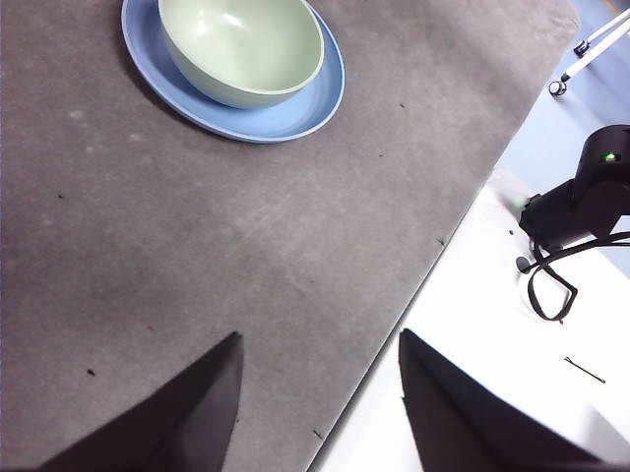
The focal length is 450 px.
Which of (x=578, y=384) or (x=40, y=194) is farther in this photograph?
(x=578, y=384)

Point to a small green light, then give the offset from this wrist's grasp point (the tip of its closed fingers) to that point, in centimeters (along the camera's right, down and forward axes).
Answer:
(609,157), offset (25.2, -9.9, 27.2)

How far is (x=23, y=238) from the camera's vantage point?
0.293 m

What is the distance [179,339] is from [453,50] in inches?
19.38

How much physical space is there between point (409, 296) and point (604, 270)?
0.297 metres

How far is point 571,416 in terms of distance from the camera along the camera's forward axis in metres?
0.438

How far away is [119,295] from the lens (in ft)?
1.000

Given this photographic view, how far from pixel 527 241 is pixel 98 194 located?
430 millimetres

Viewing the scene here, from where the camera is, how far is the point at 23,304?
280 mm

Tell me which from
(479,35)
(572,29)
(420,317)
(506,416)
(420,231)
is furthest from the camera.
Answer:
(572,29)

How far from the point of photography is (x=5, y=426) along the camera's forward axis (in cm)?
25.4

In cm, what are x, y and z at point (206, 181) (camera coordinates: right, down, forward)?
(-9.5, -4.5, 36.5)

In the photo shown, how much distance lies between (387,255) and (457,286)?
0.266ft

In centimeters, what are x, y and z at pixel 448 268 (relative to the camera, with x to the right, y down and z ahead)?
(12.4, 3.2, 44.0)

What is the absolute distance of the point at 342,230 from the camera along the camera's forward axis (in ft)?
1.325

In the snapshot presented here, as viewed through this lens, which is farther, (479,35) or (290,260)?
(479,35)

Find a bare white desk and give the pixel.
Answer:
(492,335)

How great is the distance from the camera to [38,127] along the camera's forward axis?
0.323 m

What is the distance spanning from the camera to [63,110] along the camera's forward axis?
33.6cm
